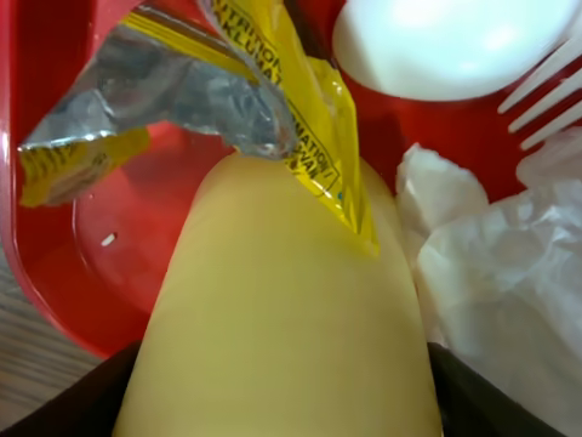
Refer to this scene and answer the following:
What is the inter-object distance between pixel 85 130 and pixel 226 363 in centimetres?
4.1

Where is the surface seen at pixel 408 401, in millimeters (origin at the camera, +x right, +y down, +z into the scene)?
(20, 31, 67)

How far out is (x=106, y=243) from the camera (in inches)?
5.24

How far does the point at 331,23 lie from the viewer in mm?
97

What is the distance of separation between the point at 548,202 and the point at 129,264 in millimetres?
125

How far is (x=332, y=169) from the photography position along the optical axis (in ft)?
0.214

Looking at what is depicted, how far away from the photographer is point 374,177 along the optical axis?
0.108 m

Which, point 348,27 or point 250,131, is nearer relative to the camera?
point 250,131

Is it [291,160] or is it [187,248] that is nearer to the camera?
[291,160]

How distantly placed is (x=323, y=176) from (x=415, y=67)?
0.152ft

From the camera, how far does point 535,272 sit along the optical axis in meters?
0.081

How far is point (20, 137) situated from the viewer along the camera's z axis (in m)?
0.099

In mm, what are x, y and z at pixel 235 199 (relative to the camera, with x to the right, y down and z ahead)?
(-13, -4, 92)

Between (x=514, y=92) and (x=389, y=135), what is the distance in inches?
1.25

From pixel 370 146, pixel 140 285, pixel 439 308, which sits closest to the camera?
pixel 439 308

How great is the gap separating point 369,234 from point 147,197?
0.251 feet

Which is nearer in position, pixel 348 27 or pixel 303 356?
pixel 303 356

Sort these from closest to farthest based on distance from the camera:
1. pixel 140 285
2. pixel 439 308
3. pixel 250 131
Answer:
pixel 250 131 → pixel 439 308 → pixel 140 285

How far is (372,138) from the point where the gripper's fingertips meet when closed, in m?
0.065

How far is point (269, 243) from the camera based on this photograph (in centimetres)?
7.8

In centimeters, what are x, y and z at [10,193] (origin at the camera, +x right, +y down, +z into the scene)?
(-7.8, -0.7, 10.6)

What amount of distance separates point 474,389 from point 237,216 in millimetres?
56

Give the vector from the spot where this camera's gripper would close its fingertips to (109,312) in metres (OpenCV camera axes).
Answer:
(-0.063, 0.000, 0.046)

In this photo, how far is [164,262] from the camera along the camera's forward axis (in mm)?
136

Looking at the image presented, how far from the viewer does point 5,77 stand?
91mm

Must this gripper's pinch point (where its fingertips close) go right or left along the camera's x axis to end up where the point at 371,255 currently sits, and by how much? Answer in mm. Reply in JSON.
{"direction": "right", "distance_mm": 20}

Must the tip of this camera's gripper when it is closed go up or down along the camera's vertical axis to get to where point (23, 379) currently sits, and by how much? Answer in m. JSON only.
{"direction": "down", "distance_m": 0.039}
